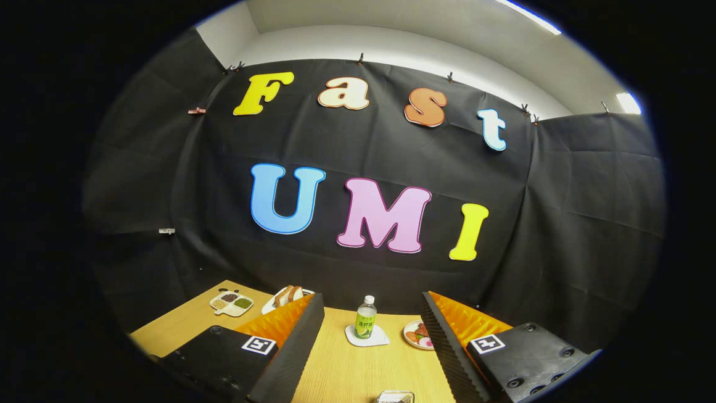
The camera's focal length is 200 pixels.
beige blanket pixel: No beige blanket in view.
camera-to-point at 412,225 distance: 75.7 cm.
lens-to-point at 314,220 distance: 76.6 cm.
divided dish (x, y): 231,303
